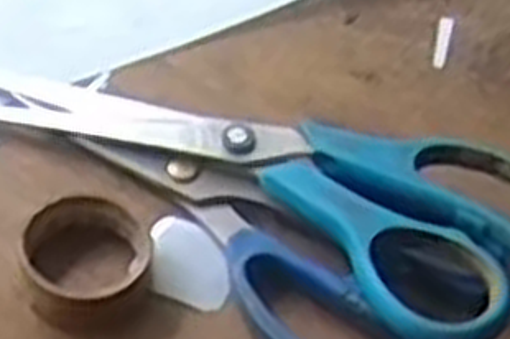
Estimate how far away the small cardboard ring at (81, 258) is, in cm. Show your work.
Edge pixels: (20, 260), (151, 260)
Physical size ≈ 4.2 cm
Size in the image = 151 - 20 = 131 px
Focal length ≈ 1250 px
Distance from the camera = focal length × physical size / size in the image = 1250 × 4.2 / 131 = 40.1 cm
